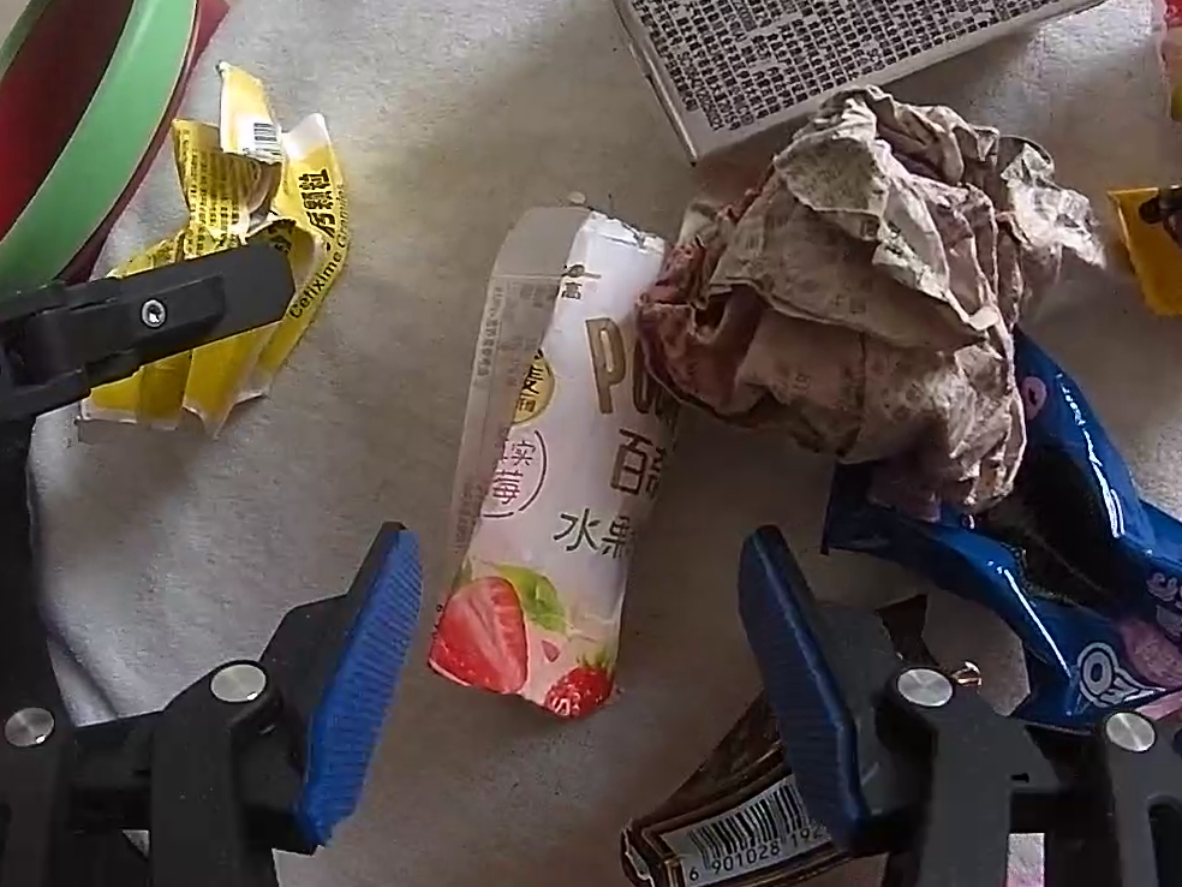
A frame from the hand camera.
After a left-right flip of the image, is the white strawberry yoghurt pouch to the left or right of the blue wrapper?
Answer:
right
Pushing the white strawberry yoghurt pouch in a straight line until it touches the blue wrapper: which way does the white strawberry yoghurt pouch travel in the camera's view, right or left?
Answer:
right
